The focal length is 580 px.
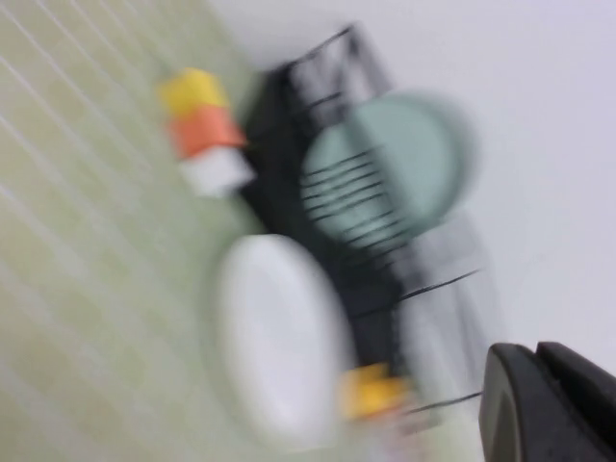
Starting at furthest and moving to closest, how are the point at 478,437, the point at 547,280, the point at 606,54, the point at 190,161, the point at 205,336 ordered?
1. the point at 478,437
2. the point at 547,280
3. the point at 606,54
4. the point at 190,161
5. the point at 205,336

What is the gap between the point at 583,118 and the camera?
757 mm

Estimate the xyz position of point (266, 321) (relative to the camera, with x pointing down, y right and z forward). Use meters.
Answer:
(0.072, -0.033, 0.505)

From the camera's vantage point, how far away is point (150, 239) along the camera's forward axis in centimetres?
41.1

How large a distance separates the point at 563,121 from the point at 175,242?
56.2 centimetres

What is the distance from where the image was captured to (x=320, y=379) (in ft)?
1.816

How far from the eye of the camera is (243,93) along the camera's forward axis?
699 millimetres

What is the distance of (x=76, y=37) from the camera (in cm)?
45.6

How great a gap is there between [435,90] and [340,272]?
0.917 feet

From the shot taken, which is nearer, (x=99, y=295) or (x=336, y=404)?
(x=99, y=295)

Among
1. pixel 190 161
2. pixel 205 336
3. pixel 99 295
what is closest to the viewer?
pixel 99 295

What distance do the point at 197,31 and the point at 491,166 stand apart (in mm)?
421

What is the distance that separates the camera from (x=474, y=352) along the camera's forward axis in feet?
3.112

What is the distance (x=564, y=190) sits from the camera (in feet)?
2.632

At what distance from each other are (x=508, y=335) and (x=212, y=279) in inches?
24.70

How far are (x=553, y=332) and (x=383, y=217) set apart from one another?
40.3cm

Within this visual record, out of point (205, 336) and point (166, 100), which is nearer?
point (205, 336)

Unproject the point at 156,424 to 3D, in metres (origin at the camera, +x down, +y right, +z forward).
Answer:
(0.109, -0.086, 0.341)

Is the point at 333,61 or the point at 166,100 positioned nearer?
the point at 166,100

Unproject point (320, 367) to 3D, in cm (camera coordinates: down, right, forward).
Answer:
(12.5, 1.5, 56.4)

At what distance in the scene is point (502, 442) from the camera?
0.101 metres

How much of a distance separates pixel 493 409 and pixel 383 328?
582 mm

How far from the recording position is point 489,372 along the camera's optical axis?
11.2cm
